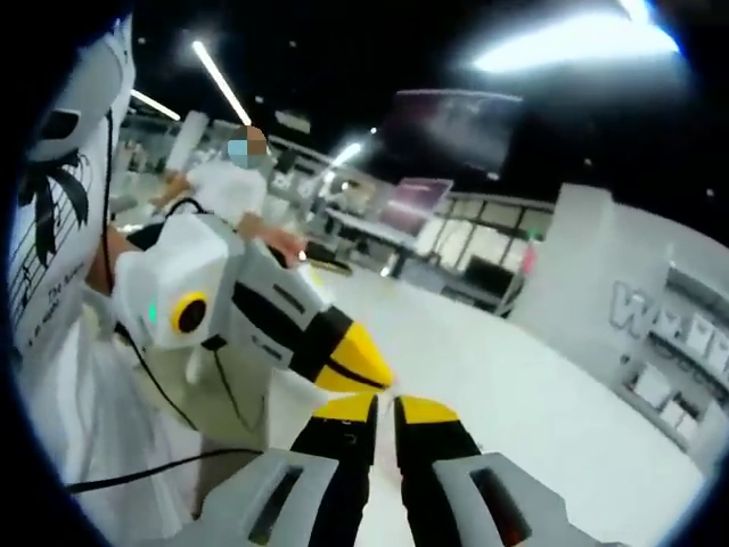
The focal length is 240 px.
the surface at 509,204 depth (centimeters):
382.2
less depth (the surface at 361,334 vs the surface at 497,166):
surface at 361,334
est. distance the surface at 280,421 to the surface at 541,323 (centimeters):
292.7
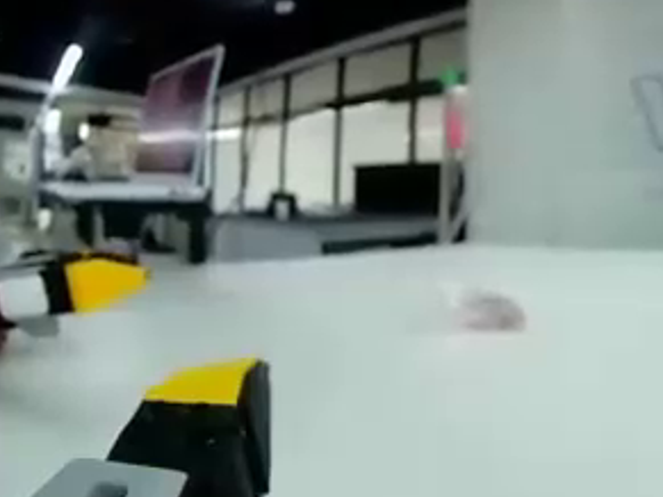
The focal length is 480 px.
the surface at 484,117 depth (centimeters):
286.1
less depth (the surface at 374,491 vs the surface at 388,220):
surface at 374,491
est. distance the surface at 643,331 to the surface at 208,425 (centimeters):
44.6
